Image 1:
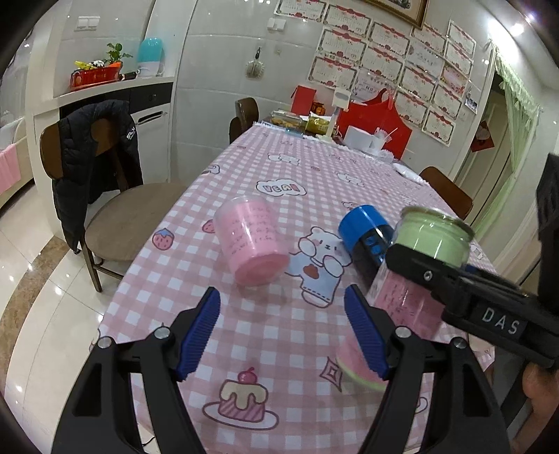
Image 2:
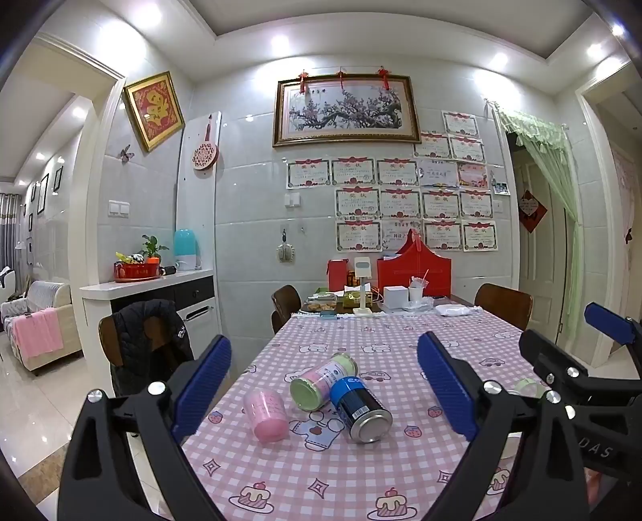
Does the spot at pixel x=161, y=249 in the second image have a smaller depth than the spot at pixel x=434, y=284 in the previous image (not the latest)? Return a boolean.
False
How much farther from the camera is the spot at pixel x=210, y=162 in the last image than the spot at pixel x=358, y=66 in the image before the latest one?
55.1 centimetres.
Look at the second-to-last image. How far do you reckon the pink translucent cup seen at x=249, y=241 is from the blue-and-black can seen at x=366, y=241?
14.1 centimetres.
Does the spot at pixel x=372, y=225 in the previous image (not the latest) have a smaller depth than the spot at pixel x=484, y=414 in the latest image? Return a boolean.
False
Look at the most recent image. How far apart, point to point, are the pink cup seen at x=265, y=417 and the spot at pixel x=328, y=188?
138.3 centimetres.
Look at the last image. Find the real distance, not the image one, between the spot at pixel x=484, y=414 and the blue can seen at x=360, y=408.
28.3 centimetres.
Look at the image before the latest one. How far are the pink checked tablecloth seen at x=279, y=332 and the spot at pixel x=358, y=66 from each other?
139.5 centimetres.
